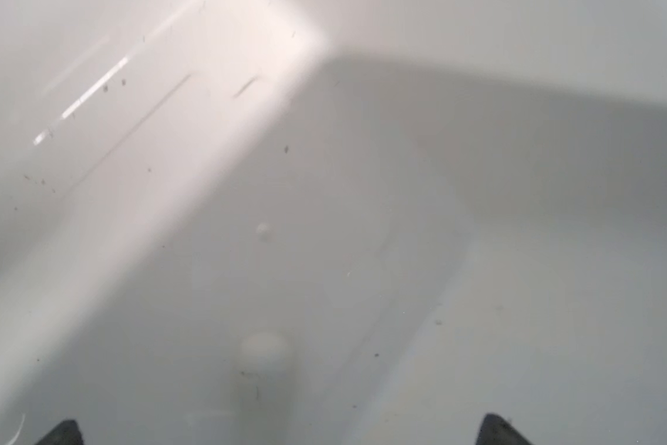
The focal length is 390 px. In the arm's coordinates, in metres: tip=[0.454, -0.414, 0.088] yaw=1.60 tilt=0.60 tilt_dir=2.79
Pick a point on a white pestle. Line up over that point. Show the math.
White pestle: at (264, 369)
Spot straight below the gripper: (233, 357)
Gap right in the picture ≈ 0.013 m
Gap up in the picture ≈ -0.005 m
Picture right, in the arm's axes = (cos(yaw), sin(yaw)) = (cos(1.60), sin(1.60)) = (-0.029, 1.000)
Picture up, in the arm's axes = (-sin(yaw), cos(yaw)) = (-1.000, -0.029)
Move = gap right · picture right + gap up · picture up = 0.013 · (-0.029, 1.000) + (-0.005) · (-1.000, -0.029) = (0.005, 0.013) m
New position = tip + move = (0.454, -0.414) + (0.005, 0.013) = (0.459, -0.401) m
Distance to move = √(0.005² + 0.013²) = 0.014 m
Lined up to begin with (within 0.02 m)? 0.014 < 0.02, so yes
